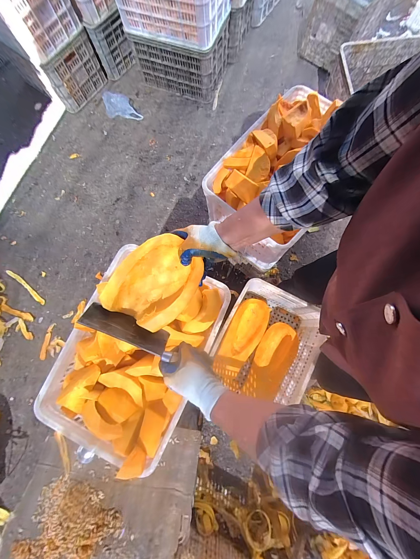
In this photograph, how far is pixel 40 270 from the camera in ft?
4.152

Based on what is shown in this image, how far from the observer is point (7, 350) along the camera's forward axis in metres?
1.189

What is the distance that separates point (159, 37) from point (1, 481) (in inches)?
94.72

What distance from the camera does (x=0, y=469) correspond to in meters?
1.096

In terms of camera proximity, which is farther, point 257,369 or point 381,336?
point 257,369

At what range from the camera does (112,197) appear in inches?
53.30

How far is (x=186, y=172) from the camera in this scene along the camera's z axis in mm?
1397

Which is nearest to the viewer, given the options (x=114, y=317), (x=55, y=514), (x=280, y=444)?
(x=280, y=444)

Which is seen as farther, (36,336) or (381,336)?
(36,336)

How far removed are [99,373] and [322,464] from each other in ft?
1.828

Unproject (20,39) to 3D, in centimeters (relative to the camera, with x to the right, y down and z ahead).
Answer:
(-91.5, -116.2, 108.1)

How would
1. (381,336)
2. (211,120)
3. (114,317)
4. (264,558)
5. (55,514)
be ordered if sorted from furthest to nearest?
(211,120), (264,558), (55,514), (114,317), (381,336)

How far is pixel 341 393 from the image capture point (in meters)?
0.635

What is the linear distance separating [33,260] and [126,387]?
3.687ft

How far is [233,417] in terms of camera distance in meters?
0.331

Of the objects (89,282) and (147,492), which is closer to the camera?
(147,492)

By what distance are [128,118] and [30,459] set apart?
1.998 m

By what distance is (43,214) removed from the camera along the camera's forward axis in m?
1.338

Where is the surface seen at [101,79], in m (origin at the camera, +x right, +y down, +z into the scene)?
(-0.711, -1.315, 1.469)

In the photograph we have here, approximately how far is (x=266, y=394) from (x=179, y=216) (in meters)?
1.049

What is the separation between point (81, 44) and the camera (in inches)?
49.67

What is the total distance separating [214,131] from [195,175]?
369 mm

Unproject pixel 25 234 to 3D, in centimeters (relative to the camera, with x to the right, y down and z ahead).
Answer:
(-108.5, -26.2, 131.3)
